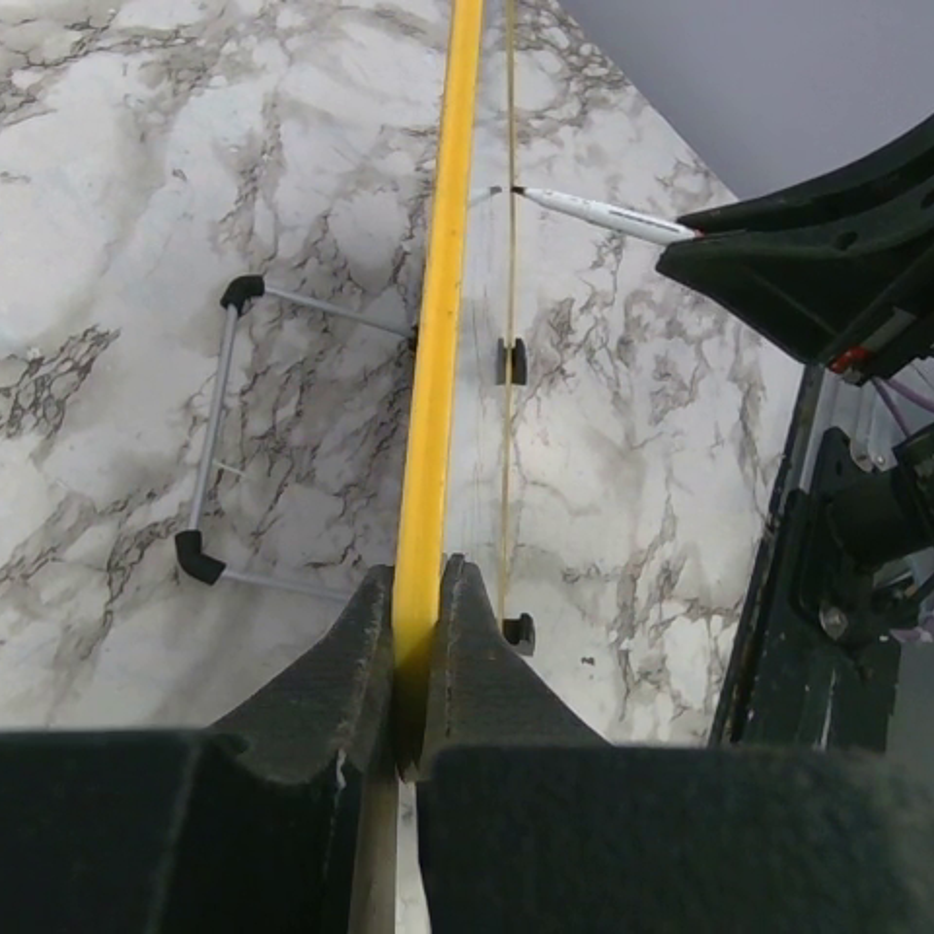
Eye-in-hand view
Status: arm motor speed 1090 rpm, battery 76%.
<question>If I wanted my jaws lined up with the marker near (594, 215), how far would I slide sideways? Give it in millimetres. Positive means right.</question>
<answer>66</answer>
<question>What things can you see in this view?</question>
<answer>There are two black grippers, a yellow stick, a white pen-like marker, a thin rod on black supports and a frame of grey rods with black corner pieces, on a marble-patterned surface.</answer>
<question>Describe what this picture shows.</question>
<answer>A black gripper holds a long yellow stick over a marble-patterned surface while another black gripper on the right holds a white marker against a thin rod.</answer>
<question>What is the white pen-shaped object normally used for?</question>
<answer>Writing or making marks</answer>
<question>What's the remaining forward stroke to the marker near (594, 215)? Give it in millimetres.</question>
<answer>238</answer>
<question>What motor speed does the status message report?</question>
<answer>1090 rpm</answer>
